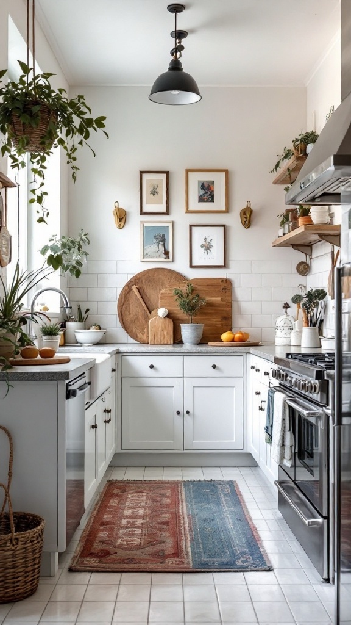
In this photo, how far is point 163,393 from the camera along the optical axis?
13.9ft

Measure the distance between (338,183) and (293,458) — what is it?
131 cm

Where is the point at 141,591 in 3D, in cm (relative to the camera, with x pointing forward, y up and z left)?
(238, -114, 14)

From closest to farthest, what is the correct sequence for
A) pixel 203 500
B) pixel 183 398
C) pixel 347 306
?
pixel 347 306, pixel 203 500, pixel 183 398

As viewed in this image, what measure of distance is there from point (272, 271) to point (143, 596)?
9.93 feet

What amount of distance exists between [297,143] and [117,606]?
326 centimetres

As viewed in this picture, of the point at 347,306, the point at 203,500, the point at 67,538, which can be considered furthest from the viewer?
the point at 203,500

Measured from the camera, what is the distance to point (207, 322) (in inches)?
188

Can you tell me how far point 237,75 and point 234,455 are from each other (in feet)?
9.71

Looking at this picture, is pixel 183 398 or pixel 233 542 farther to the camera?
pixel 183 398

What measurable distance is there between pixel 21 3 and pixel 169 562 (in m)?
3.11

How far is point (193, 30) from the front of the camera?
3.87 m

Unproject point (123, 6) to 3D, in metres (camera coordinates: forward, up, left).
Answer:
(3.54, 1.86, 0.32)

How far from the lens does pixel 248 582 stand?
2.46 m

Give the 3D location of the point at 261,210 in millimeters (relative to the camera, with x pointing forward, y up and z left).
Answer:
(4812, 844, -713)

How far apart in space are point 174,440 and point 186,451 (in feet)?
0.40

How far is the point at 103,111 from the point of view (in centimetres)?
482

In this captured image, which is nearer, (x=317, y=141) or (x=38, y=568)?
(x=38, y=568)

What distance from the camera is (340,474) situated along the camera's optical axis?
80.7 inches

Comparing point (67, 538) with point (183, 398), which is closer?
point (67, 538)

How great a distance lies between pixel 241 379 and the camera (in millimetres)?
4254

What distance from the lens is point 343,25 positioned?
263 centimetres

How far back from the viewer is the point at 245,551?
9.05 feet
